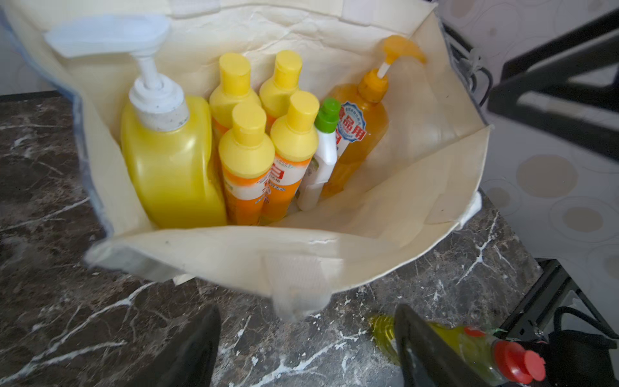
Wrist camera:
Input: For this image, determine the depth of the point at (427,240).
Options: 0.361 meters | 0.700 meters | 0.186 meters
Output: 0.186 meters
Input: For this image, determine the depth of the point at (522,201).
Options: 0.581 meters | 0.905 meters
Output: 0.581 meters
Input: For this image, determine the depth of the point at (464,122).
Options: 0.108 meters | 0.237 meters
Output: 0.237 meters
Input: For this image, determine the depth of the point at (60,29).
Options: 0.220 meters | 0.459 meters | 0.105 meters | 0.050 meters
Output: 0.105 meters
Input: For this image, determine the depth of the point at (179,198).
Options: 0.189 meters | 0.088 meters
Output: 0.189 meters
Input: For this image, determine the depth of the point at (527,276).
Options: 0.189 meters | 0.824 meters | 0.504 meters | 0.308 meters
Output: 0.504 meters
